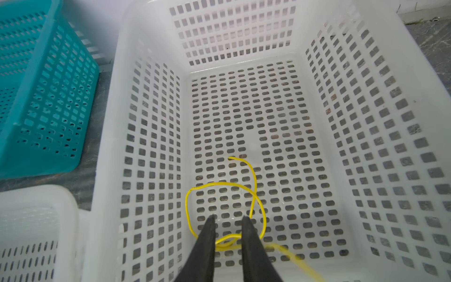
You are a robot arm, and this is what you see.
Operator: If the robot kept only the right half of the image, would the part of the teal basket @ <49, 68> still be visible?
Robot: no
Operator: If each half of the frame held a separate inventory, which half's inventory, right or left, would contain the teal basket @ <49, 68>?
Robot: left
